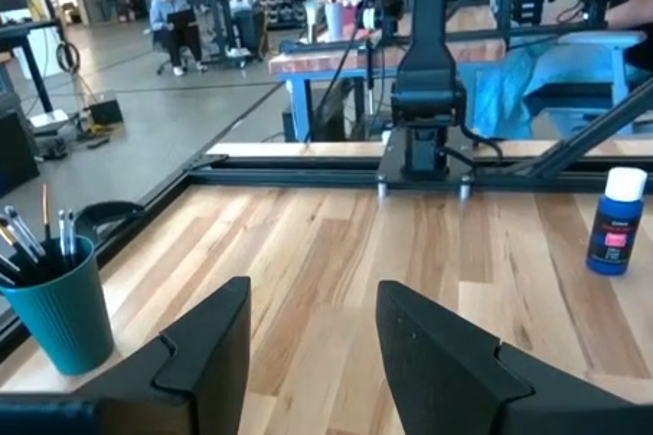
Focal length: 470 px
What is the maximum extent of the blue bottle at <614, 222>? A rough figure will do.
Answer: Around 101 mm
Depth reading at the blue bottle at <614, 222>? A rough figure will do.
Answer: Around 414 mm
